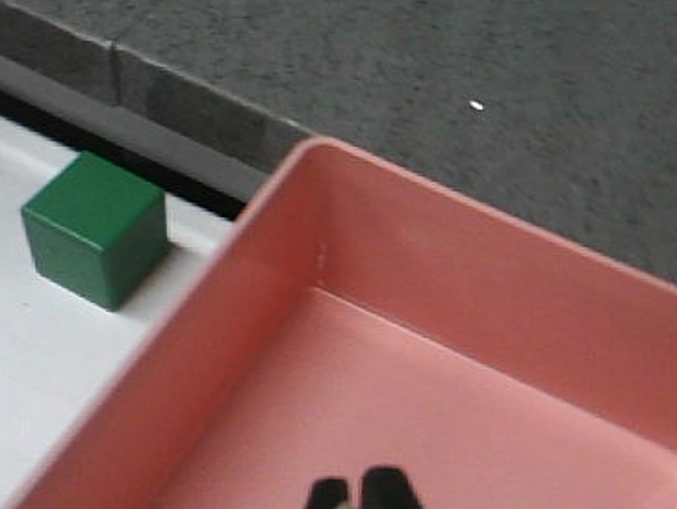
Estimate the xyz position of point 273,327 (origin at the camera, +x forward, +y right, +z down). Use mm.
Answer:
(456, -33, 37)

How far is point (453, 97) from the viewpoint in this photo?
0.460 meters

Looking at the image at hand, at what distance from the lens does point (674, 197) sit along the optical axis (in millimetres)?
435

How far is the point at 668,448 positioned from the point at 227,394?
216mm

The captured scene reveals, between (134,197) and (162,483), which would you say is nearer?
(162,483)

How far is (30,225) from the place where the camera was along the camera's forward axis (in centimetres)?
44.3

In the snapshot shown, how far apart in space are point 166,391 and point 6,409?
0.108 meters

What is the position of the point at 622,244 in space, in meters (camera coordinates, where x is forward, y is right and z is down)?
(0.410, 0.128, -0.004)

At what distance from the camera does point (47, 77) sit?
485 millimetres

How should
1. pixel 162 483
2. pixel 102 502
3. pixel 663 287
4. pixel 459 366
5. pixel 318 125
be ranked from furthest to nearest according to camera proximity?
pixel 459 366
pixel 318 125
pixel 162 483
pixel 663 287
pixel 102 502

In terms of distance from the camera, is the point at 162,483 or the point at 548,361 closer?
the point at 162,483

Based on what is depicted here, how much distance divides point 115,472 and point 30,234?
154 millimetres

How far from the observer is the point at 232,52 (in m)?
0.457

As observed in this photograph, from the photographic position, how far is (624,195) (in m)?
0.431

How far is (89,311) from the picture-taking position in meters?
0.466

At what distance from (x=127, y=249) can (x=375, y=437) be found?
0.495 ft

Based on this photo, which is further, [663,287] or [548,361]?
[548,361]

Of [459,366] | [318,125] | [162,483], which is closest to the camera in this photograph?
[162,483]

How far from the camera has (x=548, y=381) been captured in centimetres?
44.9

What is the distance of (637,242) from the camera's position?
41.2 centimetres

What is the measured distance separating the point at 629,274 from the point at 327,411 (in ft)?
0.509

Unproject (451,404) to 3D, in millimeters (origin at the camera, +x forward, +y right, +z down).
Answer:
(449, 56, 74)

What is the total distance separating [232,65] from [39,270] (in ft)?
0.469
